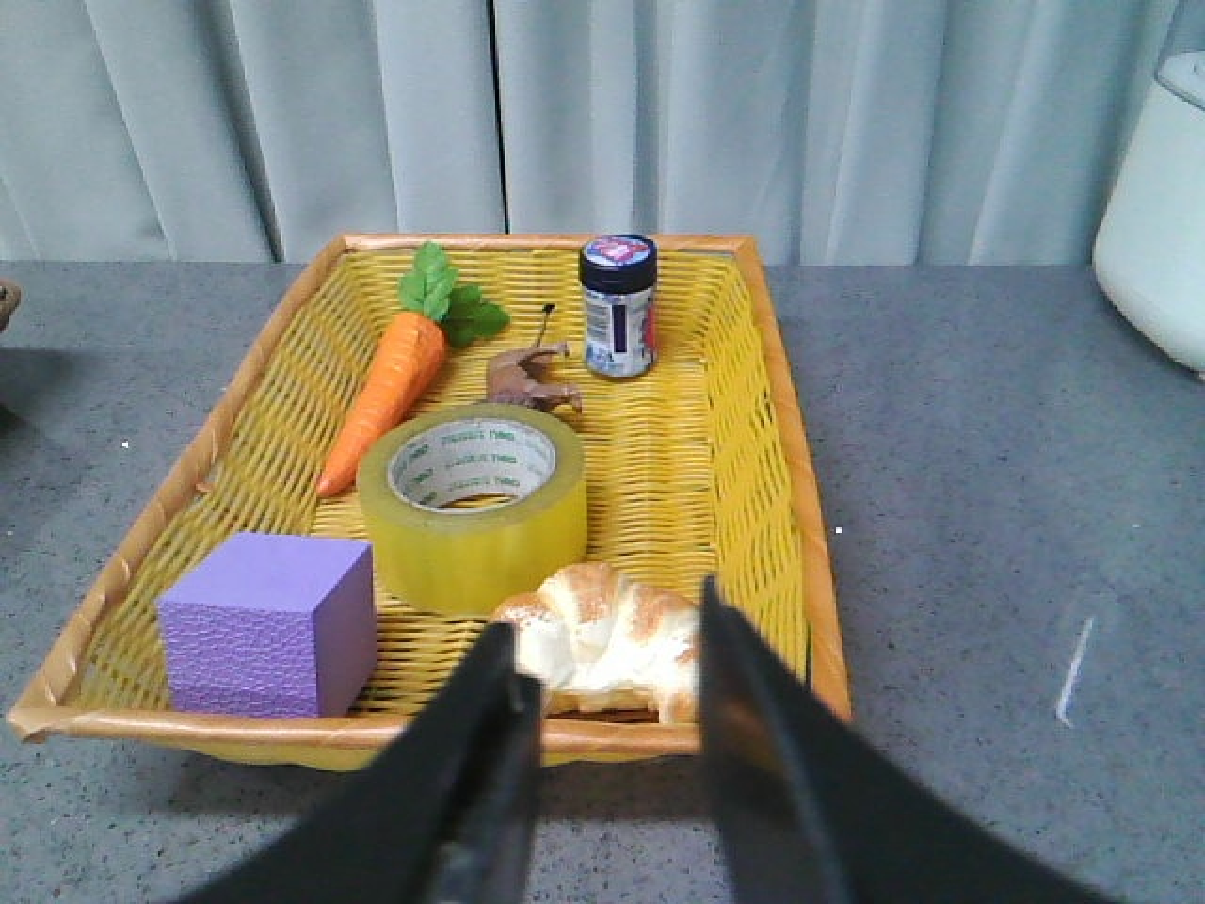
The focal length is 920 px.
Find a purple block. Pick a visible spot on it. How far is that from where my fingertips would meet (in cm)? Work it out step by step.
Where the fingertips would meet: pixel (615, 682), depth ≈ 11.7 cm
Purple block: pixel (264, 622), depth ≈ 33.2 cm
Forward = object depth − fingertip depth = 33.2 − 11.7 = 21.5 cm
Right of the fingertips ≈ -12.4 cm
Down from the fingertips ≈ 3.6 cm
Straight-line distance = √(forward² + right² + down²) = √(21.5² + (-12.4)² + 3.6²) = 25.1 cm
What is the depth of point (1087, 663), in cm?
41.1
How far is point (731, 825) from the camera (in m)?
0.098
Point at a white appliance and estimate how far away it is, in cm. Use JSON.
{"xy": [1158, 208], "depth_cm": 58.9}
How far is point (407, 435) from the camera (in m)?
0.470
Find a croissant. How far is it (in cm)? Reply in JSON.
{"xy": [599, 641], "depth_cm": 35.8}
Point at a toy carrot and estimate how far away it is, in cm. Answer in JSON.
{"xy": [392, 387], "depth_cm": 54.1}
